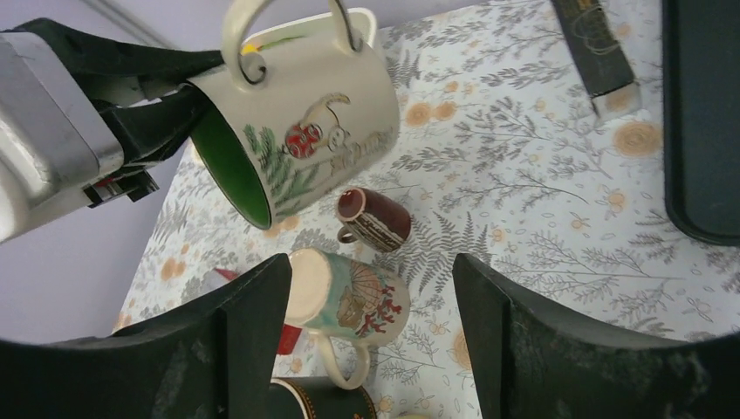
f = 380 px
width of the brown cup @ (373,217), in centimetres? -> 6.2
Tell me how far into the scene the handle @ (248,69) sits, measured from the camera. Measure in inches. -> 7.5
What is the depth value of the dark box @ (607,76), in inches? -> 14.1
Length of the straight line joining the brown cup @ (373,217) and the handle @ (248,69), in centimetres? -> 25.3
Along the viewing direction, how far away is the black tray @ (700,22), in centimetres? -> 37.6
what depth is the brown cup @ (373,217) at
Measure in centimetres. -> 42.3
